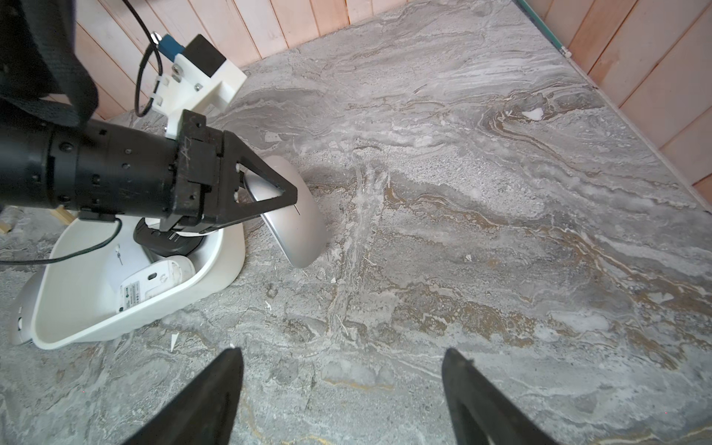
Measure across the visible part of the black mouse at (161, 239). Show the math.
Physical size ≈ 8.2 cm
Opposite edges: (133, 231), (194, 250)
Apparent size = √((194 − 133)² + (250 − 231)²) = 64 px
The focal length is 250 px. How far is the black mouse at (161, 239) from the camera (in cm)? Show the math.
Depth = focal length × physical size / apparent size = 250 × 8.2 / 64 = 32.0 cm
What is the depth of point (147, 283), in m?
0.304
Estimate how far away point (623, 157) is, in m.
0.261
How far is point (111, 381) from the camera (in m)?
0.300
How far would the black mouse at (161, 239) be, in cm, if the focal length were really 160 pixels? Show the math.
Depth = focal length × physical size / apparent size = 160 × 8.2 / 64 = 20.5 cm
